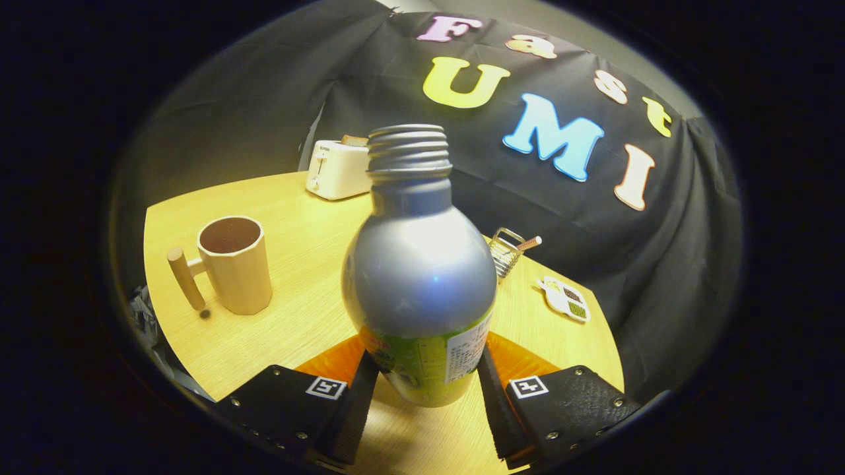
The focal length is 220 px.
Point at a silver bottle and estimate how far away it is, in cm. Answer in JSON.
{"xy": [419, 271], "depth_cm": 6.6}
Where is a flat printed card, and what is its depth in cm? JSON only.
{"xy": [564, 298], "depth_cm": 41.4}
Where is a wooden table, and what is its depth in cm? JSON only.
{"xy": [290, 316], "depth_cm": 22.4}
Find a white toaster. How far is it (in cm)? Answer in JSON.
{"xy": [337, 169], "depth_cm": 49.0}
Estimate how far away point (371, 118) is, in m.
0.793
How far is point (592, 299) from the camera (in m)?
0.480
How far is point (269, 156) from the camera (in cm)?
75.7
